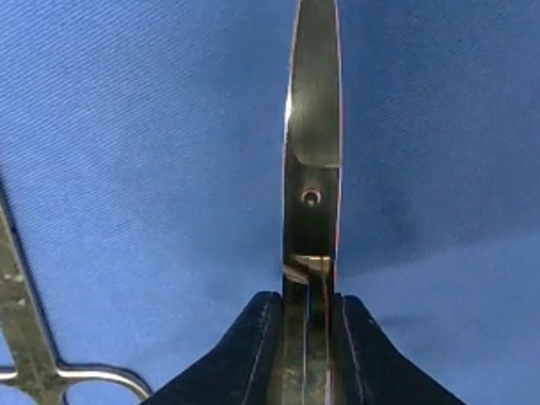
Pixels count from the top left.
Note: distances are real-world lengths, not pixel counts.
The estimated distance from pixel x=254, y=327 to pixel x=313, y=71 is 4.5 cm.
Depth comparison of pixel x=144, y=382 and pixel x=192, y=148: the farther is pixel x=144, y=382.
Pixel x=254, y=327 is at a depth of 11.8 cm.
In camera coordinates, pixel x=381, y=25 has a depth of 12.6 cm.
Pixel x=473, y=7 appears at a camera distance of 12.4 cm.
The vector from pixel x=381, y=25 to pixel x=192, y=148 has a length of 4.4 cm.
